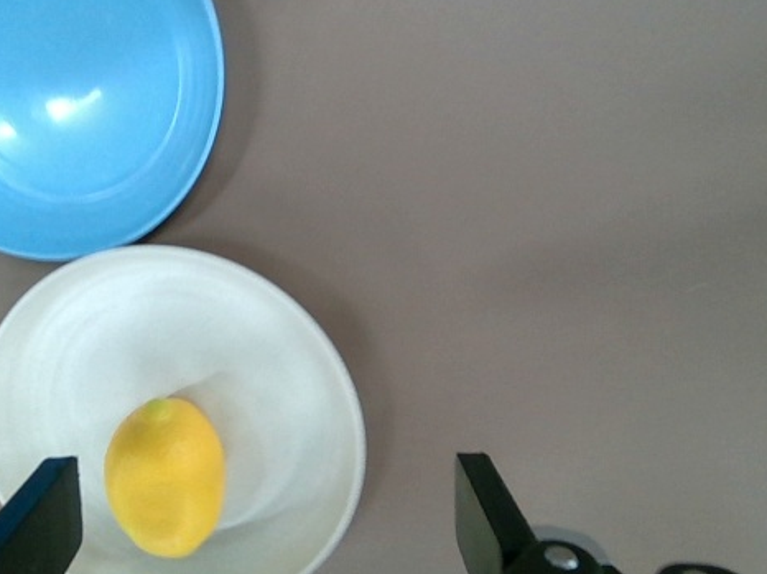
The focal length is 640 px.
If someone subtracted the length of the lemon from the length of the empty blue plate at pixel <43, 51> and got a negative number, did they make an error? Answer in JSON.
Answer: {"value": "yes"}
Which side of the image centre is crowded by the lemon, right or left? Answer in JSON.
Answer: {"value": "left"}
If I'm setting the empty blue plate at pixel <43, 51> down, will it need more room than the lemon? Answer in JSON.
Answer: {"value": "yes"}
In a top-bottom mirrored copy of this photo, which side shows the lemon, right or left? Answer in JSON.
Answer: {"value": "left"}
